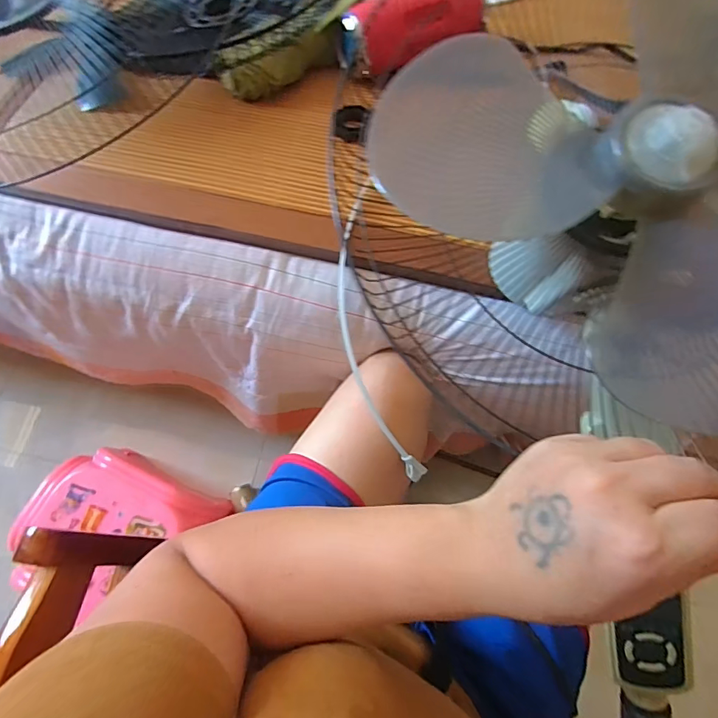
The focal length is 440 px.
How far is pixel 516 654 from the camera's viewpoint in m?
0.424

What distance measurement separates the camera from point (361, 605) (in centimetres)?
23.9

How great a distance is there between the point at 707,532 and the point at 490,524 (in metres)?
0.085

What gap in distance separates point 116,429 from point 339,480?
0.774 m

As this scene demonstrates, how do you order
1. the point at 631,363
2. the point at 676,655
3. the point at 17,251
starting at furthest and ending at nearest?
the point at 17,251
the point at 676,655
the point at 631,363

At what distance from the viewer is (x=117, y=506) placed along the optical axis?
0.722 m

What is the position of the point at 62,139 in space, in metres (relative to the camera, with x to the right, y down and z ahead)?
(-0.367, -0.271, 0.520)

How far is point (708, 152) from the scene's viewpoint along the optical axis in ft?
0.916

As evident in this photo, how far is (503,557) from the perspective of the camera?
210mm

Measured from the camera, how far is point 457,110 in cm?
33.6

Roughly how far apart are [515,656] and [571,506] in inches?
12.51

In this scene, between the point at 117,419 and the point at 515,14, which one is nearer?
the point at 515,14

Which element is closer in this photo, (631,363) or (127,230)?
(631,363)

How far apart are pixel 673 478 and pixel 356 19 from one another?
59.0 cm

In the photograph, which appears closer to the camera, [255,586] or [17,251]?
[255,586]

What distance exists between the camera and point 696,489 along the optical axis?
0.627 ft

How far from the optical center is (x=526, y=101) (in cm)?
33.0

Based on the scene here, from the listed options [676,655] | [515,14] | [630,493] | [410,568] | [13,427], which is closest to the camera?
[630,493]

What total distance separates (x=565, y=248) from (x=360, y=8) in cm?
41.9

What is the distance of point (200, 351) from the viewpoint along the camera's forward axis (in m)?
0.577

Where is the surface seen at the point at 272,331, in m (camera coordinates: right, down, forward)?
(-0.102, -0.033, 0.511)

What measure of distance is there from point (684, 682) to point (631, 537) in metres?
0.372

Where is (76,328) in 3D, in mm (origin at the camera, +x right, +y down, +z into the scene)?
(-392, -42, 594)
